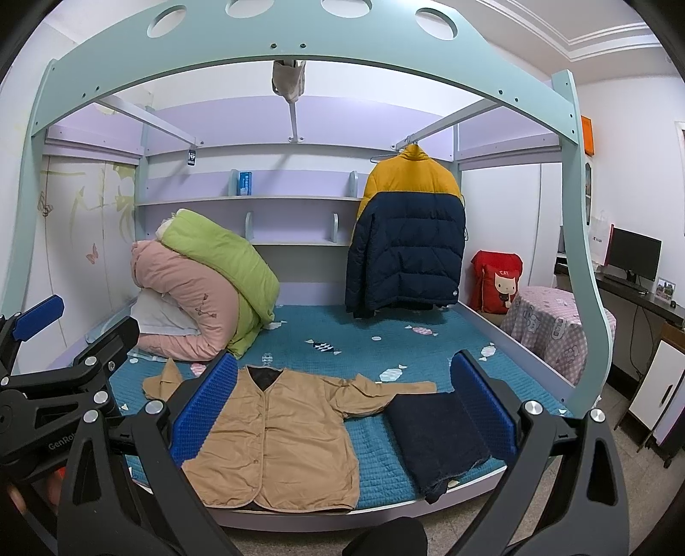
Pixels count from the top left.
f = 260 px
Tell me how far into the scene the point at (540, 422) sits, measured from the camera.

It's roughly 5.9 centimeters from the lens.

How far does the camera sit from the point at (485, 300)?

Roughly 159.4 centimeters from the viewpoint.

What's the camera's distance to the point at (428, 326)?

Maybe 133.6 centimeters.

